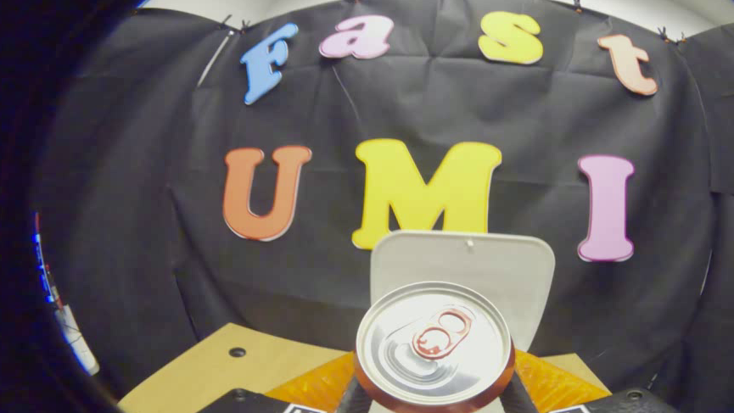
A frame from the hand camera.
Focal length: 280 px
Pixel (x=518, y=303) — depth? approximately 9 inches
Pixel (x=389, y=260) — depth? approximately 10 inches
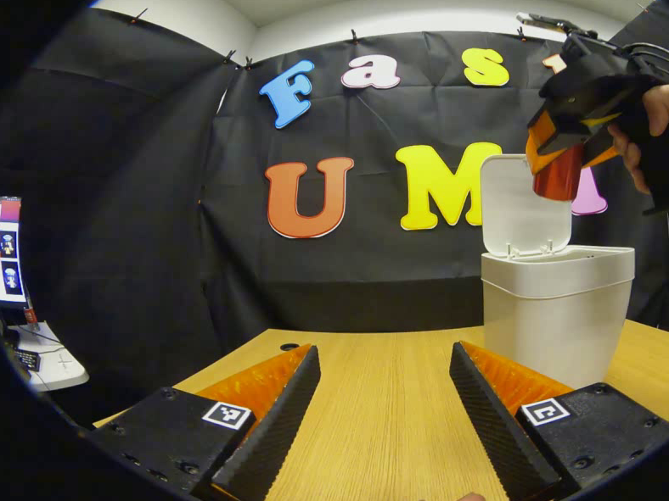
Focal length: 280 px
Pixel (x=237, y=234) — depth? approximately 33 inches
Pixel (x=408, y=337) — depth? approximately 26 inches
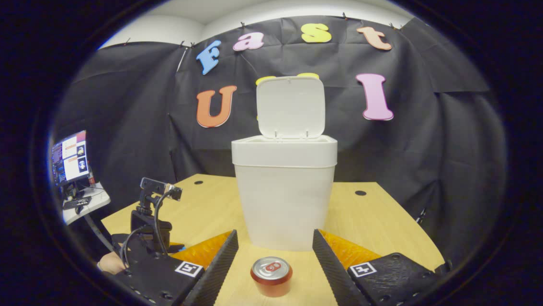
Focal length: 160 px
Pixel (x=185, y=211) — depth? approximately 17 inches
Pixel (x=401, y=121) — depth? approximately 21 inches
